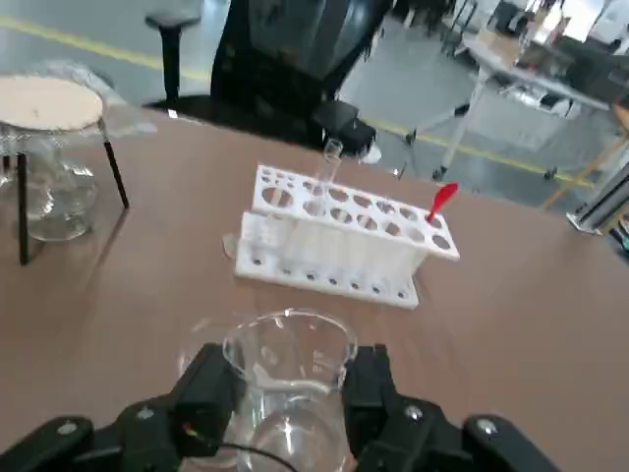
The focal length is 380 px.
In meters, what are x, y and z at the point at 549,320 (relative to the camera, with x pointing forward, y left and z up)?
(0.538, -0.331, -0.114)

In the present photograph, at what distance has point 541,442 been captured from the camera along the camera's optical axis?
384mm

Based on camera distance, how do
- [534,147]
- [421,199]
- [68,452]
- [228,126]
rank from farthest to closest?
[534,147]
[228,126]
[421,199]
[68,452]

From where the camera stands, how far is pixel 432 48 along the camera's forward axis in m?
5.551

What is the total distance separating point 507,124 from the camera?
2343mm

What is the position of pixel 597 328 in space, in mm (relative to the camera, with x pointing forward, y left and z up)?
(561, -416, -132)

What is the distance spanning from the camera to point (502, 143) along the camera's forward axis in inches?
138.19

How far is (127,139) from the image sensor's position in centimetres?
50.6

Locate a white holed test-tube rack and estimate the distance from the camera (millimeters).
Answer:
(338, 250), 426 millimeters

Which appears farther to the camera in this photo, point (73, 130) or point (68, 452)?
point (73, 130)

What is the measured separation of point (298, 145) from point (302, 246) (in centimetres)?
91.5

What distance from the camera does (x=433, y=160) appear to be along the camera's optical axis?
2.679 meters

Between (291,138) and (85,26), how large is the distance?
7.116ft

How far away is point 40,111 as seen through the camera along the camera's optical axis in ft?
0.939

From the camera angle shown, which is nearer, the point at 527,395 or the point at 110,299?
the point at 110,299

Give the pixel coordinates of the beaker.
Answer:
(288,418)

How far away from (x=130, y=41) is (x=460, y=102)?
10.224ft

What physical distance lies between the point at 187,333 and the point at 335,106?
85.5 centimetres

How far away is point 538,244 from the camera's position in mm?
690
